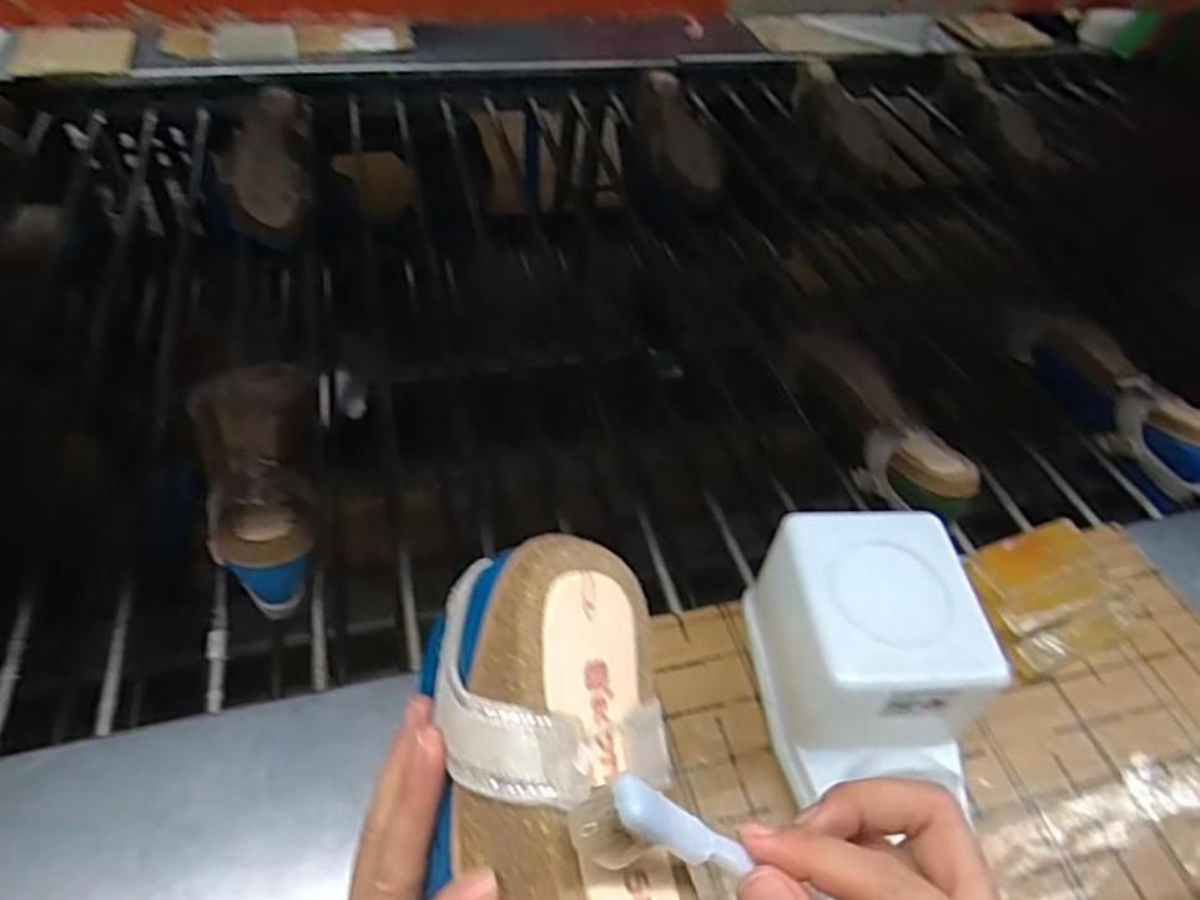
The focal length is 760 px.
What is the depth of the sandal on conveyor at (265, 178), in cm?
89.2
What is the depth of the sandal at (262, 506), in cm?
58.4
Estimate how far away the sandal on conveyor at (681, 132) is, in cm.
101.0
